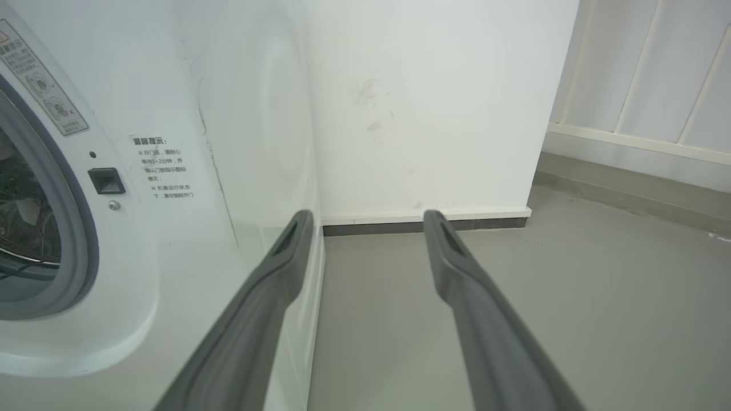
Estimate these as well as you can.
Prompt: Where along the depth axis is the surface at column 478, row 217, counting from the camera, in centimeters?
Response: about 96 cm

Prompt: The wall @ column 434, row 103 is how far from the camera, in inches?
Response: about 31 in

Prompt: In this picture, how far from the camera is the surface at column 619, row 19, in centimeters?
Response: about 105 cm

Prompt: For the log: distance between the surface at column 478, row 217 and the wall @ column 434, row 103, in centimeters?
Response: about 41 cm

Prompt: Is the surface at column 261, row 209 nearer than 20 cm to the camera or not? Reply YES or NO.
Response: NO

